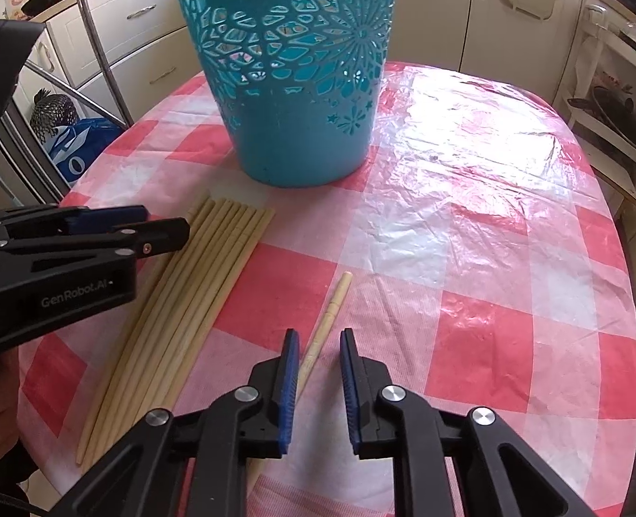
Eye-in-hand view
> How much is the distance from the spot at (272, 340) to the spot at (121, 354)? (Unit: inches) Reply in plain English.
That's roughly 3.5 inches.
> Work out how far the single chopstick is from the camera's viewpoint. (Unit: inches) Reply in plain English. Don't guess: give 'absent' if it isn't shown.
5.6 inches from the camera.
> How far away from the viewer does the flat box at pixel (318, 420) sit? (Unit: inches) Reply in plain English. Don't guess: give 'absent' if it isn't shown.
absent
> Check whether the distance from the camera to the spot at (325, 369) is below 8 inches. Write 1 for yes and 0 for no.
1
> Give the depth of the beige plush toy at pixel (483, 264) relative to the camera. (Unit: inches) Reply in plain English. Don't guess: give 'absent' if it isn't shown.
absent
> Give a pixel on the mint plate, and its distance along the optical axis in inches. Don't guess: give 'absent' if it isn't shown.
absent
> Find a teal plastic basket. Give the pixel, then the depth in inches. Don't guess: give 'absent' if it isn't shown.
(295, 93), 5.0 inches
